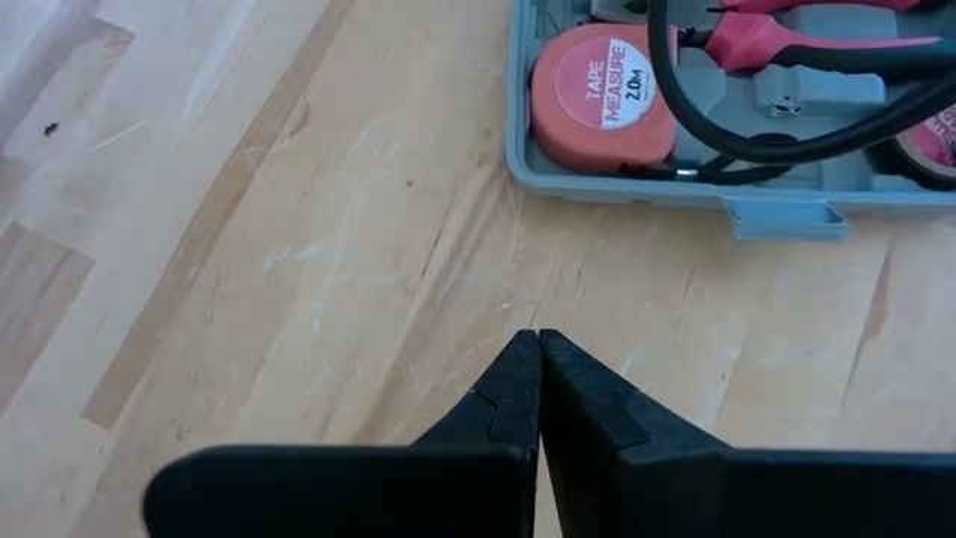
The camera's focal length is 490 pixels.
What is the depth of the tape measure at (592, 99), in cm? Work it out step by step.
Real span ≈ 5.3 cm
Edges: (531, 109), (656, 90)
Span in the image = sqrt((656 - 531)^2 + (109 - 90)^2) = 126 px
Depth = focal length * real span / span in the image = 490 * 5.3 / 126 = 20.6 cm
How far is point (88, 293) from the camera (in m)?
0.207
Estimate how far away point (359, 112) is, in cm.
22.2
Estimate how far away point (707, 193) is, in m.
0.195
